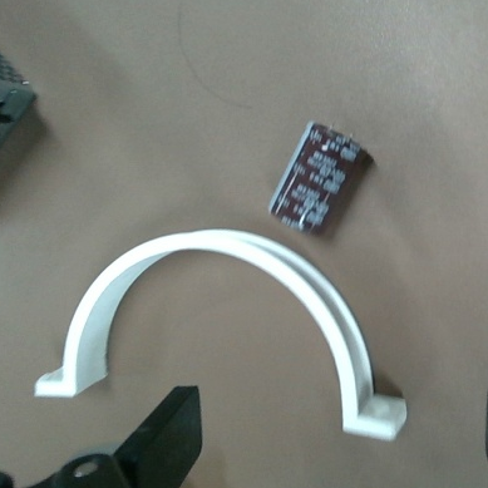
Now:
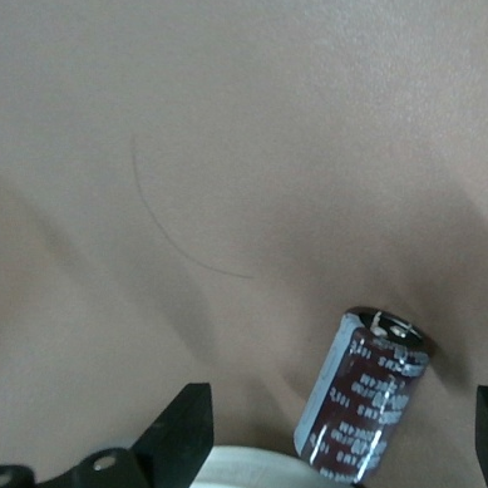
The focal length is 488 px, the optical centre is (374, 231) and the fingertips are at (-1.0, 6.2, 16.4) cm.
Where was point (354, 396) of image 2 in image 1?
[308, 166]
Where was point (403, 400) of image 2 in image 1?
[341, 176]
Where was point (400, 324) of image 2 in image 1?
[348, 135]
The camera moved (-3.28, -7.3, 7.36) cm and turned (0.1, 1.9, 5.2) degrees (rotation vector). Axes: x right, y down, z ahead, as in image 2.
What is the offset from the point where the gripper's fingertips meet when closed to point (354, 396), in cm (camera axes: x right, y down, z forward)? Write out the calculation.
In image 1: (308, 166)
Lens distortion: small
With the camera's turn undone = (308, 166) rotated by (-0.1, -1.9, -5.2) degrees = (286, 174)
Disparity in y = 174 - 396 = -222 px
Pixels from centre = 174 - 231 = -57 px
Depth = (focal length * move down - pixels from centre * move ahead) / disparity = (488 * (-7.3) - (-57) * 7.36) / (-222) = (-3562.4 - (-419.52)) / (-222) = -3142.88 / (-222) = 14.2 cm
Right of the camera = (x - centre x) * depth / focal length = (354 - 374) * 14.2 / 488 = -0.6 cm
Down from the camera = (y - centre y) * depth / focal length = (396 - 231) * 14.2 / 488 = 4.8 cm
From the fingertips = (right, down, depth) - fingertips = (-0.6, 4.8, 14.2) - (-1.0, 6.2, 16.4) = (0.4, -1.4, -2.2) cm
Is that point where the fingertips would close? maybe
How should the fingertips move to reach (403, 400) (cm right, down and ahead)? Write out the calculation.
In image 1: (341, 176)
Lens distortion: small
With the camera's turn undone = (341, 176) rotated by (-0.1, -1.9, -5.2) degrees = (320, 181)
Disparity in y = 181 - 400 = -219 px
Pixels from centre = 181 - 231 = -50 px
Depth = (focal length * move down - pixels from centre * move ahead) / disparity = (488 * (-7.3) - (-50) * 7.36) / (-219) = (-3562.4 - (-368)) / (-219) = -3194.4 / (-219) = 14.6 cm
Right of the camera = (x - centre x) * depth / focal length = (403 - 374) * 14.6 / 488 = 0.9 cm
Down from the camera = (y - centre y) * depth / focal length = (400 - 231) * 14.6 / 488 = 5.1 cm
From the fingertips = (right, down, depth) - fingertips = (0.9, 5.1, 14.6) - (-1.0, 6.2, 16.4) = (1.9, -1.1, -1.8) cm
Is that point where the fingertips would close? maybe
